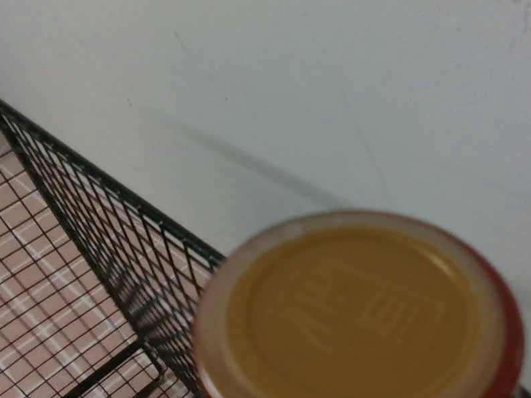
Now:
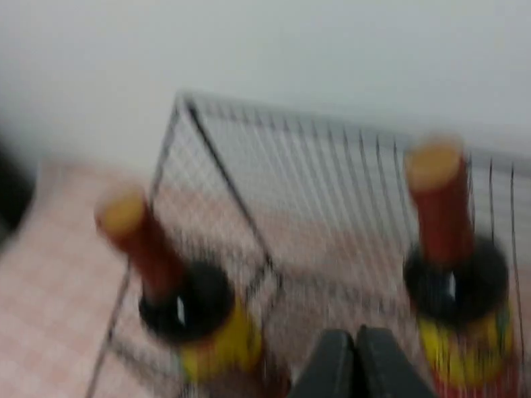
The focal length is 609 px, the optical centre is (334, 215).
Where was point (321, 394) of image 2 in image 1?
on the gripper
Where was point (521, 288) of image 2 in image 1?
out of view
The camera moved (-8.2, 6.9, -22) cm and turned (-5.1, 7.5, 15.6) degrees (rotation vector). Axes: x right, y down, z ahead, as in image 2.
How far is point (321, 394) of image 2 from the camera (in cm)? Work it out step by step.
Same point in image 1: it moves with the camera, so can't triangulate
Estimated depth ≈ 8.8 cm
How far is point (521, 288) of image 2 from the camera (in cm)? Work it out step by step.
Same point in image 1: out of view, so can't triangulate
Estimated depth ≈ 55.9 cm
